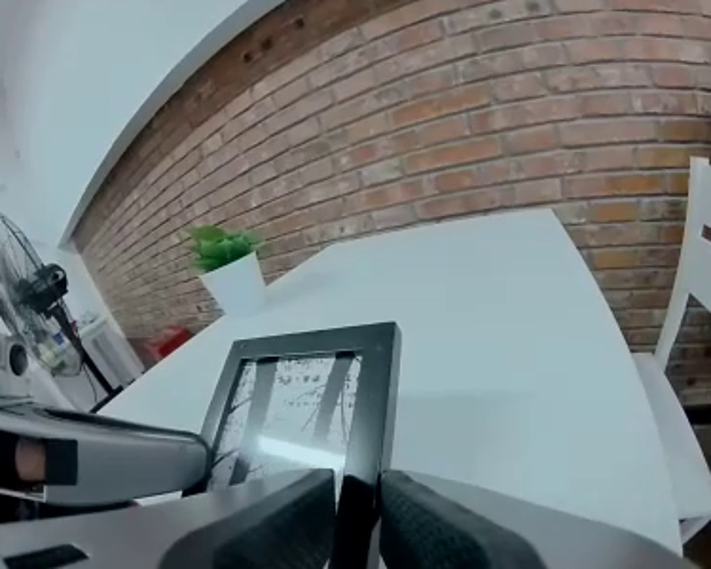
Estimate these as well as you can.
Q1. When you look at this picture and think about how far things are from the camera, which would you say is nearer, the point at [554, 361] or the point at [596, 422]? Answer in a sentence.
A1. Between the point at [596, 422] and the point at [554, 361], the nearer to the camera turns out to be the point at [596, 422].

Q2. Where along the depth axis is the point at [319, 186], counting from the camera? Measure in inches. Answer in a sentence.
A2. The point at [319, 186] sits 32.5 in from the camera.

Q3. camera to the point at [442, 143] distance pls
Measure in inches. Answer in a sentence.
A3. By my estimate, the point at [442, 143] is 25.5 in from the camera.

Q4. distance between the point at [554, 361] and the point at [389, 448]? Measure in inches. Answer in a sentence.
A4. The segment joining the point at [554, 361] and the point at [389, 448] has a length of 5.9 in.

